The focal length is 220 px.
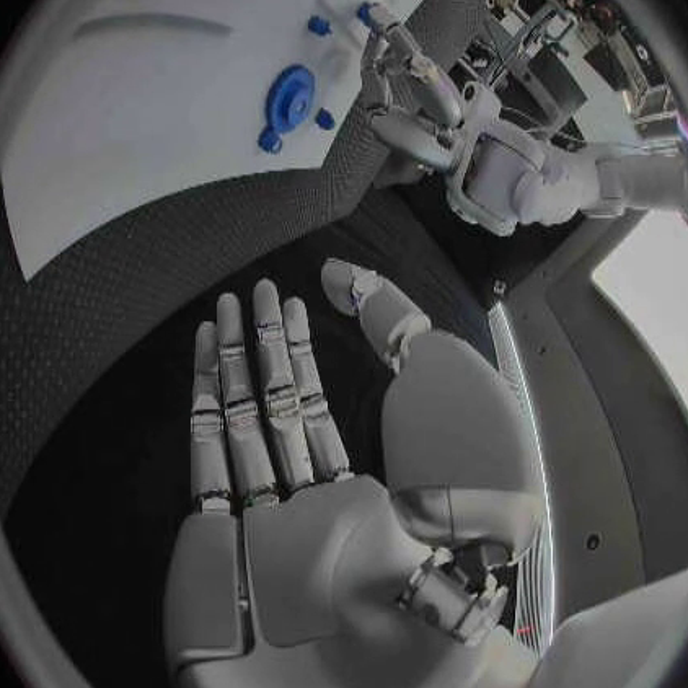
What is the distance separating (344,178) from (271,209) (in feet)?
0.737

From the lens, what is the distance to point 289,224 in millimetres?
384

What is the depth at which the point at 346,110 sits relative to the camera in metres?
0.260

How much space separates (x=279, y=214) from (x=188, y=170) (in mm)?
203

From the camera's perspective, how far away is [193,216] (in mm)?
180

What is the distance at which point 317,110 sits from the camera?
0.216m

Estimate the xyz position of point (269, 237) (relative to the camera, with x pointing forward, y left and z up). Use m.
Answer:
(0.354, 0.129, 0.148)

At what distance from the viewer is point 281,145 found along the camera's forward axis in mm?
190

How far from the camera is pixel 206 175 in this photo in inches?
6.23

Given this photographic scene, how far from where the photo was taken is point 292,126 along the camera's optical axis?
0.612 ft

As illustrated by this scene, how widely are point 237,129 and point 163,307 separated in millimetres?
179

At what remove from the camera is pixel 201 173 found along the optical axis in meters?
0.152

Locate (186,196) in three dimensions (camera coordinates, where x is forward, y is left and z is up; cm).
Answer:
(15.8, 14.7, 11.0)

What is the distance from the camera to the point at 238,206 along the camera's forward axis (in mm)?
234

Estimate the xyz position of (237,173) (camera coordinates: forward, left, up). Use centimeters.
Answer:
(19.2, 11.4, 14.4)

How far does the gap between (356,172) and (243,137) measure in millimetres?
369

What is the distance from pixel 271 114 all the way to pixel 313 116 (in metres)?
0.086
